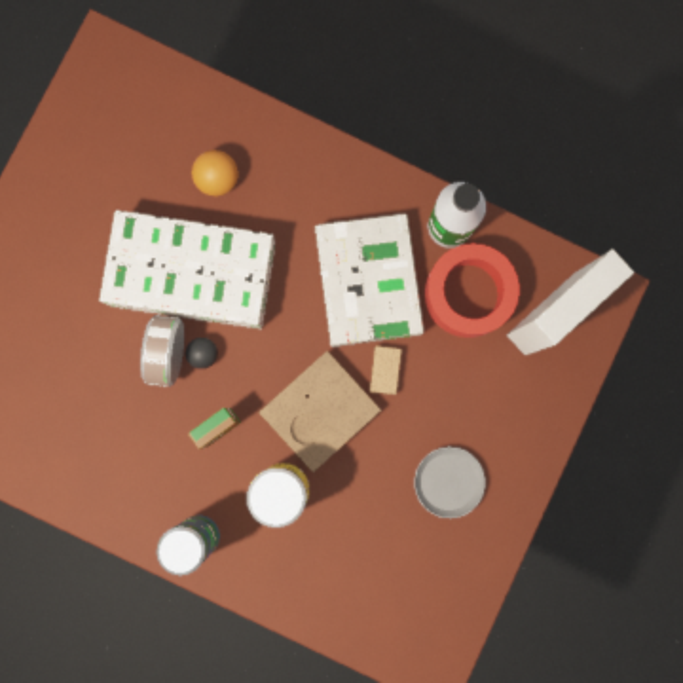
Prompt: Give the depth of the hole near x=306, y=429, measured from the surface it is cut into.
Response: 0.7 centimetres.

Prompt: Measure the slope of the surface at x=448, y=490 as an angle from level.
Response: 0 deg.

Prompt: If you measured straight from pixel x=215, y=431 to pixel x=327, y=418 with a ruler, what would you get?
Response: 14.0 centimetres.

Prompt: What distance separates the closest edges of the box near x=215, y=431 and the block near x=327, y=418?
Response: 2.7 centimetres.

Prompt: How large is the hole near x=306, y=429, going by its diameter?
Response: 3.9 centimetres.

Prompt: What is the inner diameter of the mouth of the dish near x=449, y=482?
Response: 8.6 centimetres.

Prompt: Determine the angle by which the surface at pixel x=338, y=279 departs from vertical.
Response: 90 deg.

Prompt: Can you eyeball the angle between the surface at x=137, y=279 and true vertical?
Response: 90 deg.

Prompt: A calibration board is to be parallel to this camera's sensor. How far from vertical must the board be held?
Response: 85 deg.

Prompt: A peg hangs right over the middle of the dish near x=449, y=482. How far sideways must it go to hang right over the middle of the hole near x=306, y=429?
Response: 19.1 centimetres.

